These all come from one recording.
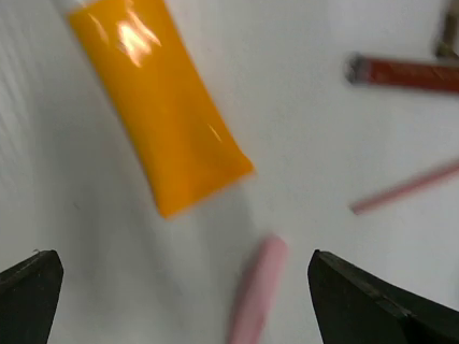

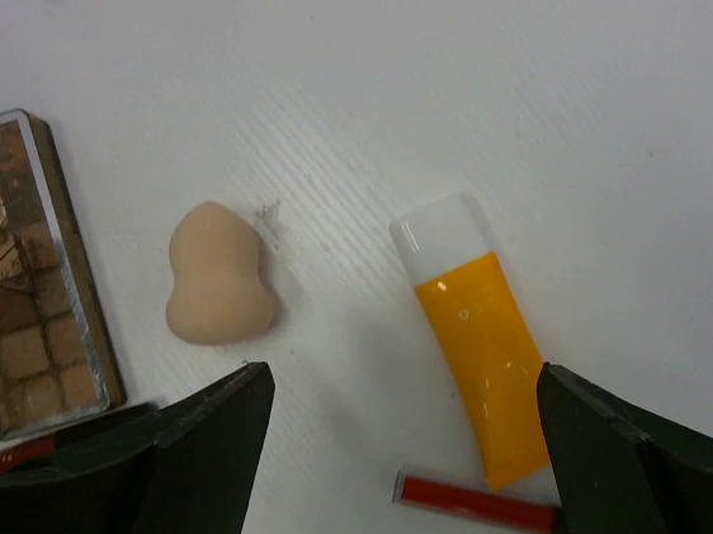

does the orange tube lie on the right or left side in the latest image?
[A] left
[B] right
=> [B]
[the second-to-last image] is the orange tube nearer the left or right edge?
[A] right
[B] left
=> [B]
